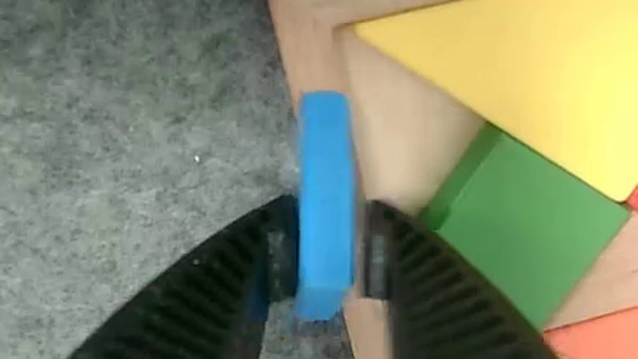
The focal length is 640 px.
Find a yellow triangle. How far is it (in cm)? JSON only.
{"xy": [595, 52], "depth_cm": 12.5}
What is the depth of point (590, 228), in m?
0.14
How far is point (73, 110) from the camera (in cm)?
12.2
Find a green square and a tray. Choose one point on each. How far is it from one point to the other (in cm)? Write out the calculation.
Green square: at (524, 223), depth ~ 13.3 cm
Tray: at (311, 9), depth ~ 11.5 cm
Difference across the image ~ 5.9 cm
Depth difference = 13.3 - 11.5 = 1.8 cm
Straight-line distance = sqrt(difference across the image**2 + depth difference**2) = sqrt(5.9**2 + 1.8**2) = 6.2 cm
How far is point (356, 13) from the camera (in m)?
0.12
